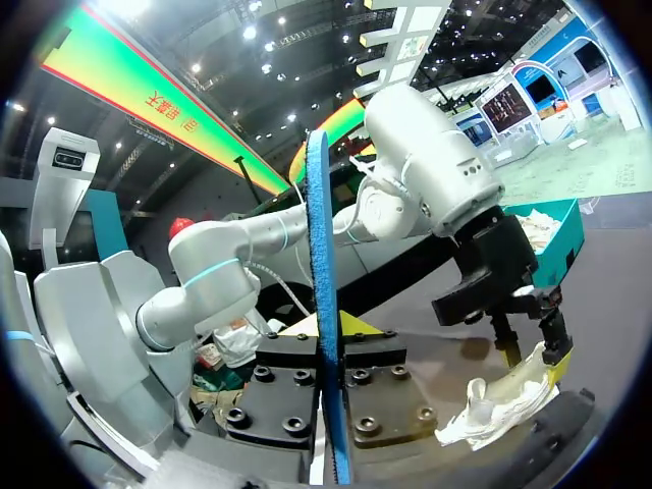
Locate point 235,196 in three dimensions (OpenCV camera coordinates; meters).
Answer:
(-3.191, -1.299, 6.695)

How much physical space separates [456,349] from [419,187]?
1.473 feet

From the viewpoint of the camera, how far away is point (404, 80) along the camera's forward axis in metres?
6.121

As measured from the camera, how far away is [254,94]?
4.879 meters

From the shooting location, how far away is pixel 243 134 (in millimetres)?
6041

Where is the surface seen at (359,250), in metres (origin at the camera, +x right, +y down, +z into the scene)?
(0.345, 0.187, 2.631)

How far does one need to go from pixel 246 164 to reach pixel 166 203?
340.1cm

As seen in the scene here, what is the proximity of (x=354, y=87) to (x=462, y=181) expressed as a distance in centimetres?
779.5

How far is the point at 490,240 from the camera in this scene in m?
0.158

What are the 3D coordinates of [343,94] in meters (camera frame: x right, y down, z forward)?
(0.441, -4.812, 6.277)

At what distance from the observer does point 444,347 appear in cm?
45.1

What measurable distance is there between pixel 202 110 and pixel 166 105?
108.1 cm

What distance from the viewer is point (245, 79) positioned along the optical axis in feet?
14.261

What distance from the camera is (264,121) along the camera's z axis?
595.4 centimetres

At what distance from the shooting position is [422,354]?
1.589ft

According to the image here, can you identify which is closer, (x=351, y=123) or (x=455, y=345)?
(x=455, y=345)

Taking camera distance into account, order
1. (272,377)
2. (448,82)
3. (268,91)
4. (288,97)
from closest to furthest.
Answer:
(272,377) → (268,91) → (288,97) → (448,82)

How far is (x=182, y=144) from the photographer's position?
4790mm

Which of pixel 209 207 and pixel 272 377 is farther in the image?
pixel 209 207

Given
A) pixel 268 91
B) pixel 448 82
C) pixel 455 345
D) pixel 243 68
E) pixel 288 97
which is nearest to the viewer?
pixel 455 345

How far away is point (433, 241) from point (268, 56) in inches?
227.01

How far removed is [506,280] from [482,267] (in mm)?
30

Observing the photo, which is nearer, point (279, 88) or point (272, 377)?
point (272, 377)
